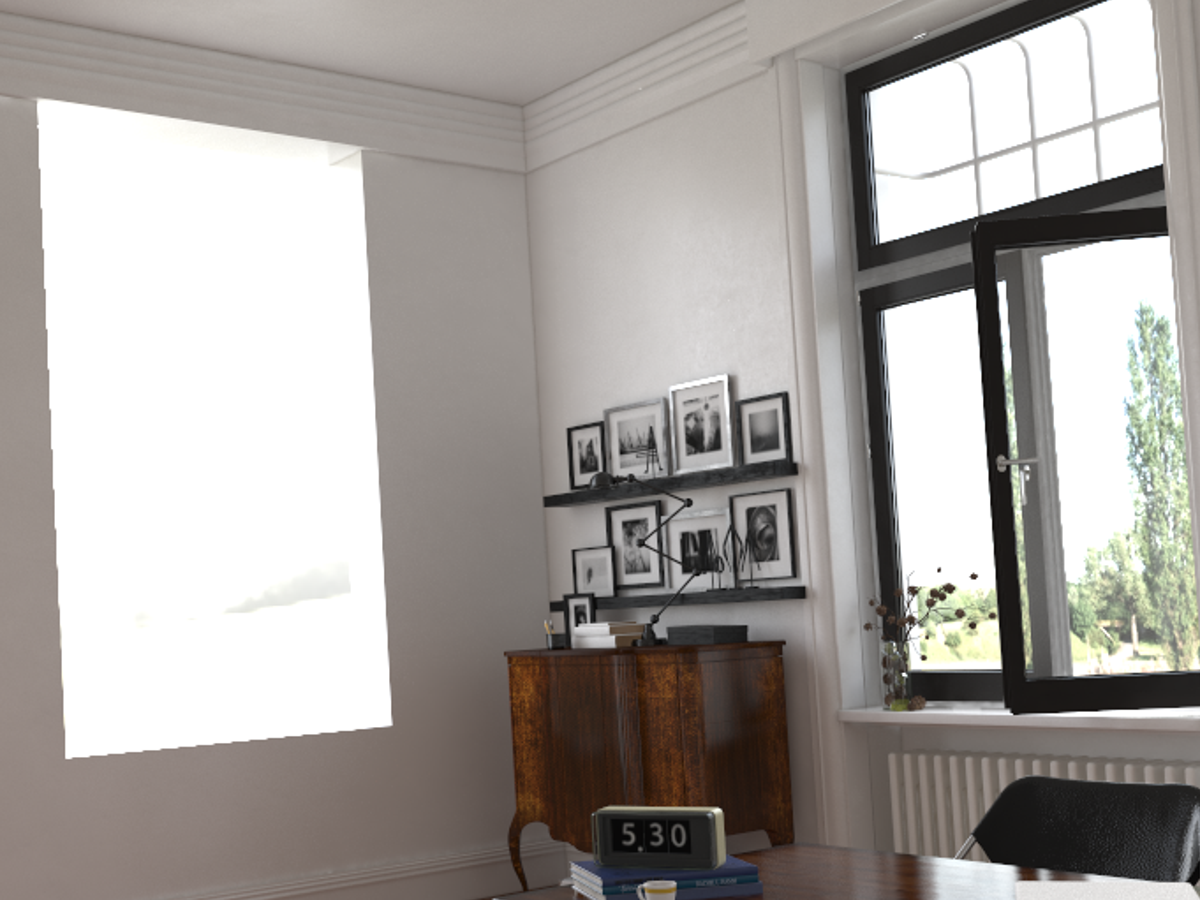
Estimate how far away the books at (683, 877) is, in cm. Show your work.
Endpoints: (573, 874), (757, 870)
Actual span ≈ 40.3 cm
Span in pixels = √((757 - 573)² + (874 - 870)²) = 184 px
Focal length ≈ 1560 px
Distance = focal length · actual span / span in pixels = 1560 · 40.3 / 184 = 341.7 cm
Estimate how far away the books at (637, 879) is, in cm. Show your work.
Endpoints: (570, 877), (759, 885)
Actual span ≈ 41.2 cm
Span in pixels = √((759 - 570)² + (885 - 877)²) = 189 px
Distance = focal length · actual span / span in pixels = 1560 · 41.2 / 189 = 340.1 cm
